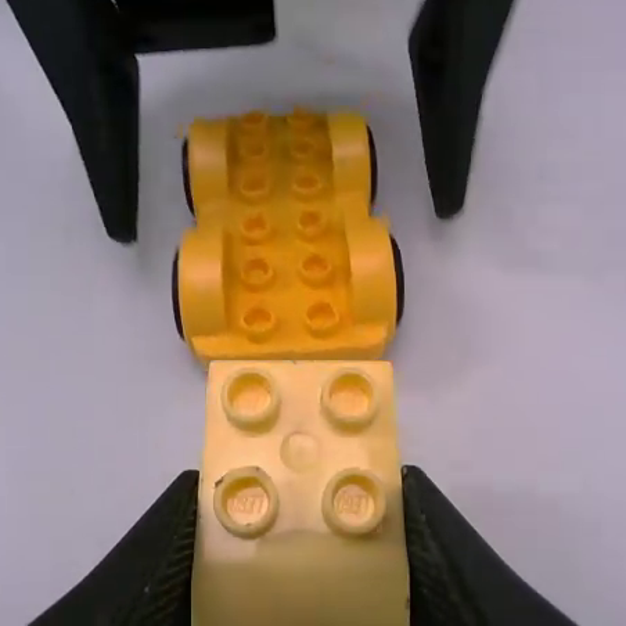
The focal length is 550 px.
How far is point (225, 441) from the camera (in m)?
0.087
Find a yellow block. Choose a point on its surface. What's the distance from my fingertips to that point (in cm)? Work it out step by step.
Where the fingertips would meet: at (299, 499), depth ≈ 9.5 cm
Yellow block: at (301, 515), depth ≈ 8.1 cm
Forward = object depth - fingertip depth = 8.1 - 9.5 = -1.4 cm
Right of the fingertips ≈ 0.0 cm
Down from the fingertips ≈ -0.3 cm
Total distance = sqrt(forward^2 + right^2 + down^2) = sqrt((-1.4)^2 + 0.0^2 + (-0.3)^2) = 1.4 cm
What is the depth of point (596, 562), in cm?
12.4
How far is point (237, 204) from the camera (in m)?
0.163
